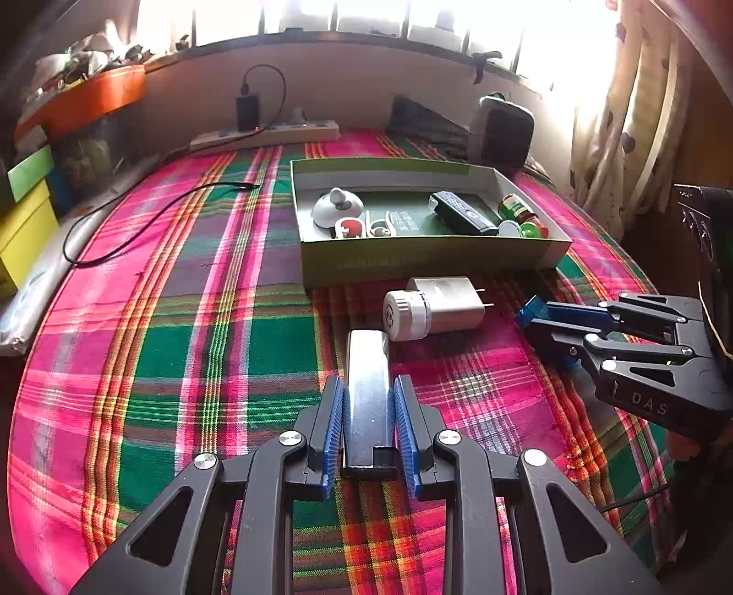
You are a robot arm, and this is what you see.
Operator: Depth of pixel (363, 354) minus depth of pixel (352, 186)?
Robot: approximately -149 millimetres
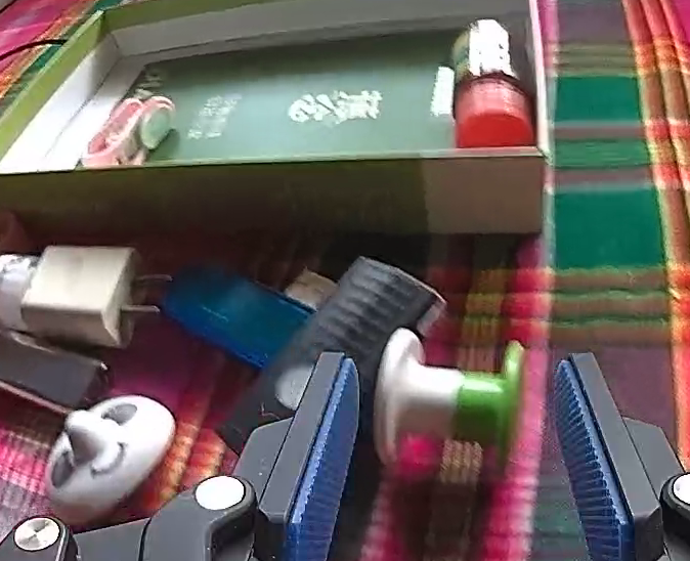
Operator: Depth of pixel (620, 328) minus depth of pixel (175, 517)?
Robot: approximately 93 millimetres
